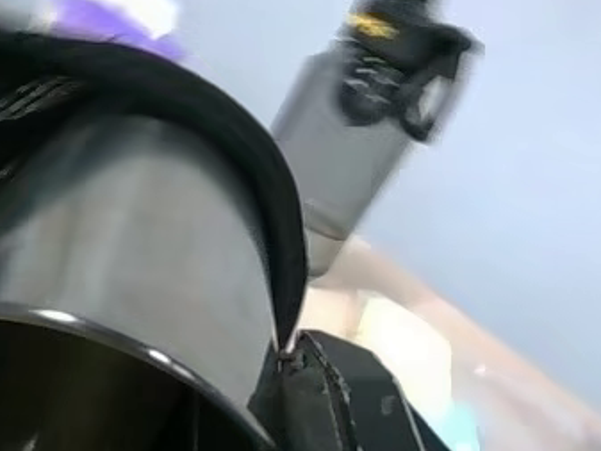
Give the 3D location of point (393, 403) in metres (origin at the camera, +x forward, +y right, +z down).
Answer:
(0.072, 0.009, 0.018)

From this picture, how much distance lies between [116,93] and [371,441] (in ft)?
0.220

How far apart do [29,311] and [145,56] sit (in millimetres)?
64

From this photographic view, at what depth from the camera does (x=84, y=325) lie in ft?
0.192

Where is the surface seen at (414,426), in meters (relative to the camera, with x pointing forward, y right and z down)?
(0.070, 0.011, 0.020)

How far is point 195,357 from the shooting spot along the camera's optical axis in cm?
6.3

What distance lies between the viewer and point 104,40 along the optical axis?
10.6cm

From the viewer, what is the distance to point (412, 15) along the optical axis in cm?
46.6

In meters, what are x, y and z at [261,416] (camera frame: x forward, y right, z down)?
(0.067, -0.004, 0.018)

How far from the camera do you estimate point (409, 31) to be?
462mm

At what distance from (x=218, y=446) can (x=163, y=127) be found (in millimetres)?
58

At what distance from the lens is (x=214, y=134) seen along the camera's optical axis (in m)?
0.111

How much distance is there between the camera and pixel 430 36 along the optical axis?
46.6 centimetres

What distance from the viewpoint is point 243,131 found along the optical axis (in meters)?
0.113

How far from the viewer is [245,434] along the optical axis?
65 mm
